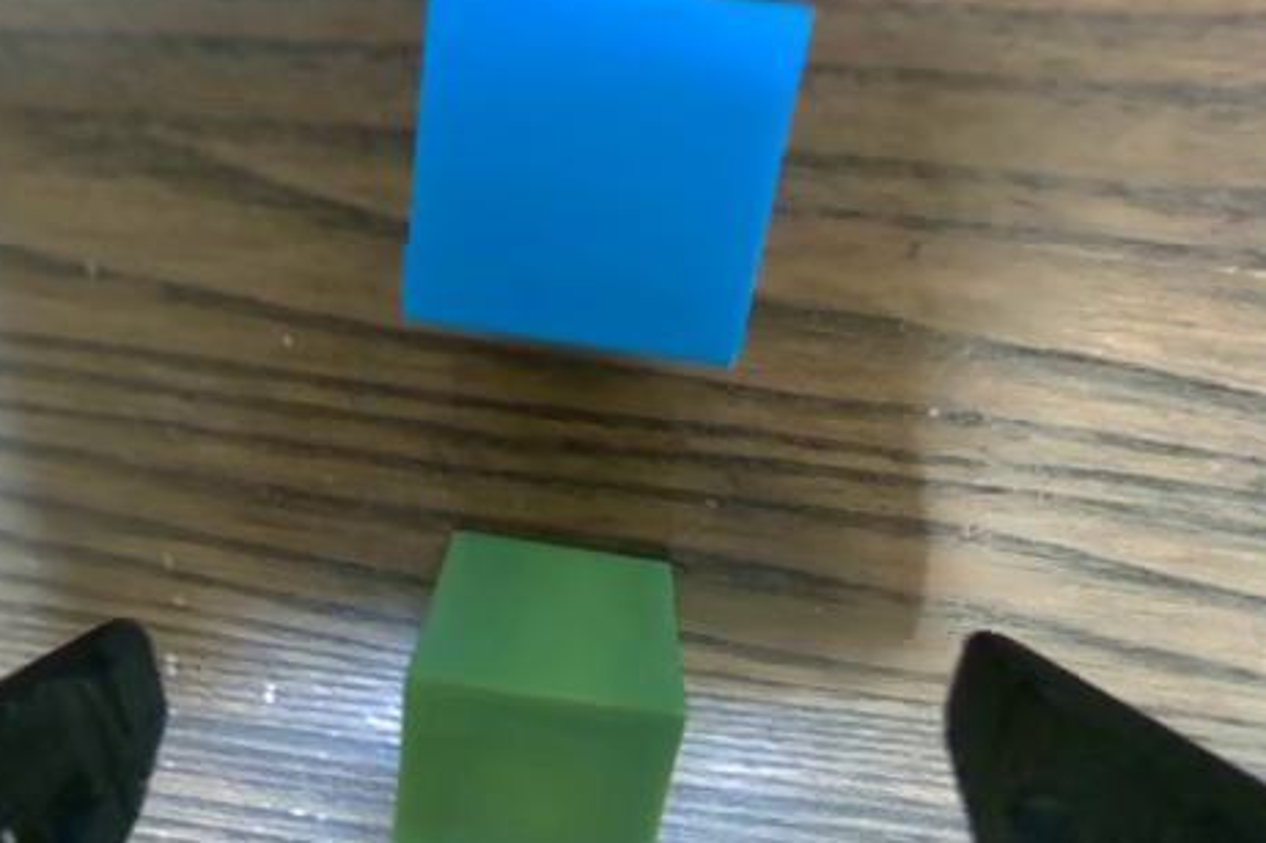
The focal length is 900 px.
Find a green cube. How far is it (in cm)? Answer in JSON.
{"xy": [539, 715], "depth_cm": 8.3}
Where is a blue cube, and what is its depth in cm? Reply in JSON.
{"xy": [608, 155], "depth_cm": 6.5}
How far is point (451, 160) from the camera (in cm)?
6.6
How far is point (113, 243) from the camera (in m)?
0.095
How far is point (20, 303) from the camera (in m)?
0.098
